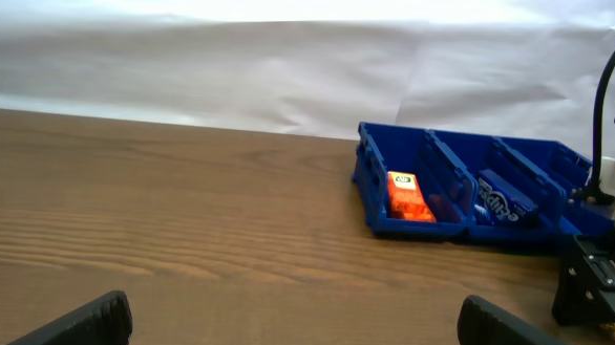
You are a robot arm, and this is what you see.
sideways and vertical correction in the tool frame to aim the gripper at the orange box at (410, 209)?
Right: 4.9 inches, down: 4.7 inches.
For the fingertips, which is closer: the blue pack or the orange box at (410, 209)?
The orange box.
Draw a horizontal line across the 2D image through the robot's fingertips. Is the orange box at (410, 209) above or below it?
Above.
